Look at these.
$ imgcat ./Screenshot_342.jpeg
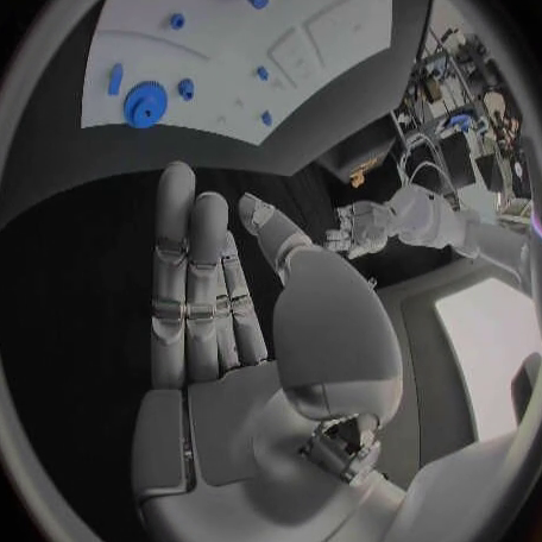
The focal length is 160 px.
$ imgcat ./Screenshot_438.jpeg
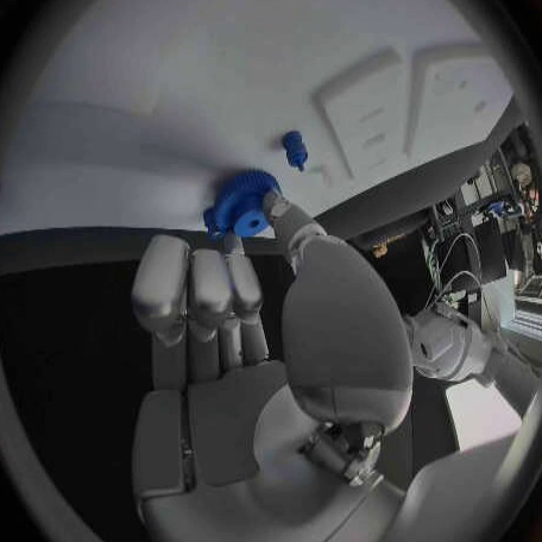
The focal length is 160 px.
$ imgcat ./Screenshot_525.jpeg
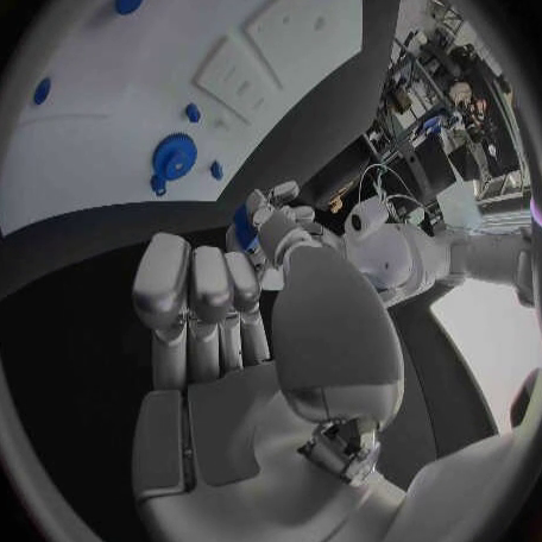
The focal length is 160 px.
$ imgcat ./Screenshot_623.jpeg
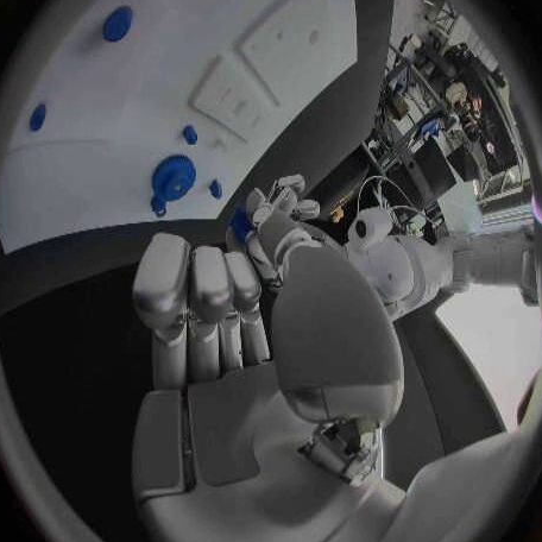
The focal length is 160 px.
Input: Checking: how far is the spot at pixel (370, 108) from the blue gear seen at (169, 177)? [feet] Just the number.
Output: 1.7
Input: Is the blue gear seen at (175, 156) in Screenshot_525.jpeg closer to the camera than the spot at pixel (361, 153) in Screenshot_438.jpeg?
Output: No
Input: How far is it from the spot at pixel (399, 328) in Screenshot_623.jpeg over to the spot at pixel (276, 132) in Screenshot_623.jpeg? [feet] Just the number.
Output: 8.8
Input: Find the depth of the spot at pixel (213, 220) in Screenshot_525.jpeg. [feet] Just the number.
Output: 1.4
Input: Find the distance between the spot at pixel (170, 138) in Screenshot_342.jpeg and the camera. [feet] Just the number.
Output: 0.7
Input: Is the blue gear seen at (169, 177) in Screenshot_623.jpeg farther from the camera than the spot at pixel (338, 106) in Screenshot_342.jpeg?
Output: No
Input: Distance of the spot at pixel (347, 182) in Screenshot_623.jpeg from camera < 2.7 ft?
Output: No
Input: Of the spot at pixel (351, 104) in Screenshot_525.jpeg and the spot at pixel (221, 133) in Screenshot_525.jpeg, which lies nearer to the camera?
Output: spot at pixel (221, 133) in Screenshot_525.jpeg
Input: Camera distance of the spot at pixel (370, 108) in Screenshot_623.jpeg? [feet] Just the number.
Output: 1.0
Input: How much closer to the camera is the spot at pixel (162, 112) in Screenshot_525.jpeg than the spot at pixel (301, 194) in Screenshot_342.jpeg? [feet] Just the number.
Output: 4.9
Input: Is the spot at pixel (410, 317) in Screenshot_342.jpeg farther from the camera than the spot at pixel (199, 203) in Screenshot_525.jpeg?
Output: Yes
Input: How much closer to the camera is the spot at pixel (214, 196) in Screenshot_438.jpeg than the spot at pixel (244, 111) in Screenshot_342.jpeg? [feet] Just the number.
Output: 0.4
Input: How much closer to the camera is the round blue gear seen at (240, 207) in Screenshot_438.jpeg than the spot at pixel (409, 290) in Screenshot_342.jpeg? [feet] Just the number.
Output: 6.4
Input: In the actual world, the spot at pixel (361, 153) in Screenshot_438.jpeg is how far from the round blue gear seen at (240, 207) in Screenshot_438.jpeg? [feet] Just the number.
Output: 0.3
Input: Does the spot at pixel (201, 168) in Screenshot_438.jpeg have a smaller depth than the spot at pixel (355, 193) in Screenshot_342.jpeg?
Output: Yes
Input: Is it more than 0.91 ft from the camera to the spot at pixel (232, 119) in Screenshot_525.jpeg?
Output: No
